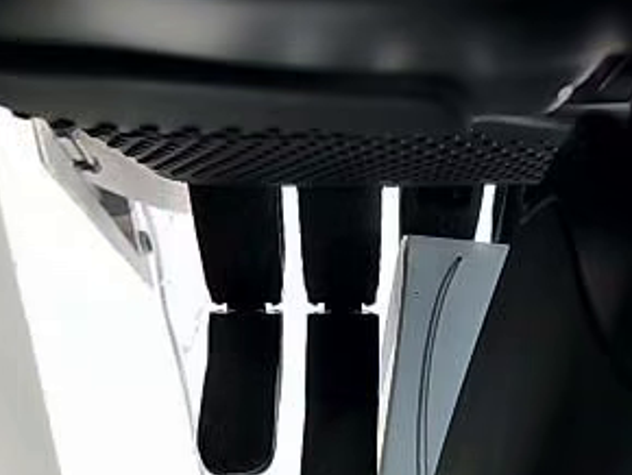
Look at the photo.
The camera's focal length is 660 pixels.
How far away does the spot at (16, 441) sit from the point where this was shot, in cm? About 28.7 centimetres.
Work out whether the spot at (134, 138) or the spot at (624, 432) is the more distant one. The spot at (134, 138).
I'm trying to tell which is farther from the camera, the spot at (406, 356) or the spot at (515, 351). The spot at (406, 356).
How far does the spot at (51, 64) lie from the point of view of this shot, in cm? About 6.7 centimetres.
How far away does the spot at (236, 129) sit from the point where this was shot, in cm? About 7.7 centimetres.
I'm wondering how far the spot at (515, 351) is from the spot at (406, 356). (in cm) About 6.0 centimetres.
